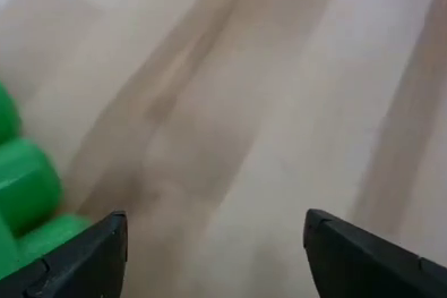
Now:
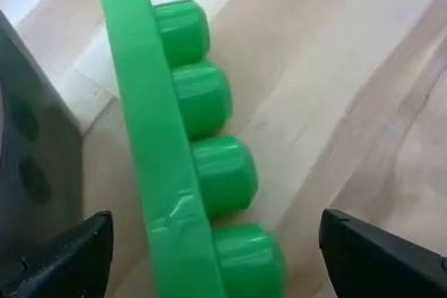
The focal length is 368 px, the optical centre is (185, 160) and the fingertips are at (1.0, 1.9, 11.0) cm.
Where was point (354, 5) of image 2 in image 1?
[114, 20]
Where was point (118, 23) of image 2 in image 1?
out of view
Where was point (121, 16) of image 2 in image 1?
out of view
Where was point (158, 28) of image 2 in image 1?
out of view
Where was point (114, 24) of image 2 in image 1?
out of view
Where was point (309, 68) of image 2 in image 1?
[68, 81]
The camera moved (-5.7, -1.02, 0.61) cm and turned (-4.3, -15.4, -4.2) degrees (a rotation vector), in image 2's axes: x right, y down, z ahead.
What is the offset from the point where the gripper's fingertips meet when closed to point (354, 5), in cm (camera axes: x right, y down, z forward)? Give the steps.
Match in image 1: (114, 20)
Lens distortion: small
Corrected for the turn = (114, 20) rotated by (4.3, 15.4, 4.2) degrees = (225, -12)
Shift in x = 225 - 354 = -129 px
Pixels from centre = 225 - 185 = 40 px
Depth = (focal length × move right - pixels from centre × move ahead) / shift = (368 × (-5.7) - 40 × 0.61) / (-129) = (-2097.6 - 24.4) / (-129) = -2122 / (-129) = 16.4 cm
Right of the camera = (x - centre x) × depth / focal length = (354 - 185) × 16.4 / 368 = 7.5 cm
Down from the camera = (y - centre y) × depth / focal length = (5 - 160) × 16.4 / 368 = -6.9 cm
Offset = (right, down, depth) - fingertips = (7.5, -6.9, 16.4) - (1.0, 1.9, 11.0) = (6.5, -8.8, 5.4) cm
Between the fingers? no
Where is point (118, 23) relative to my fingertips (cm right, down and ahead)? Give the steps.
Match in image 1: out of view, so can't triangulate
Depth ≈ 13.1 cm
Right of the camera = (x - centre x) × depth / focal length = (118 - 185) × 13.1 / 368 = -2.4 cm
Down from the camera = (y - centre y) × depth / focal length = (23 - 160) × 13.1 / 368 = -4.9 cm
Offset = (right, down, depth) - fingertips = (-2.4, -4.9, 13.1) - (1.0, 1.9, 11.0) = (-3.4, -6.8, 2.1) cm
Between the fingers? no
